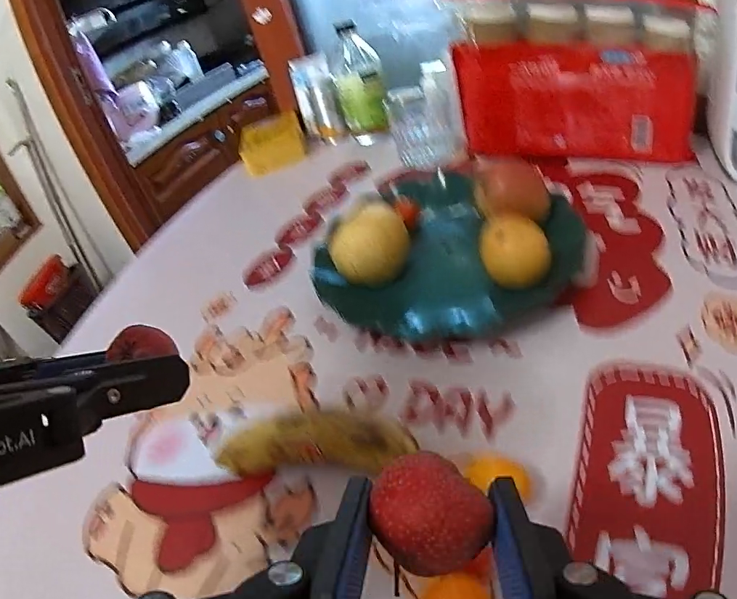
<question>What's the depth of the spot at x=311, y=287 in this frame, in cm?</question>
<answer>Depth: 42.0 centimeters.</answer>
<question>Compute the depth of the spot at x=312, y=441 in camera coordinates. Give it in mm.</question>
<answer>Approximately 254 millimeters.</answer>
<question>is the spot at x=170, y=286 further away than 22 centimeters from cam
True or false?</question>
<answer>true</answer>
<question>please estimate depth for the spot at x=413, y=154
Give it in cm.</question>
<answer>Maybe 54.9 centimeters.</answer>
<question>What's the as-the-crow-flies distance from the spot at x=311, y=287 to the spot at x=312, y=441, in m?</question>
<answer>approx 0.192 meters</answer>
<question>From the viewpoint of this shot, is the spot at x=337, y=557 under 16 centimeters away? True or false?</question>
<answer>true</answer>
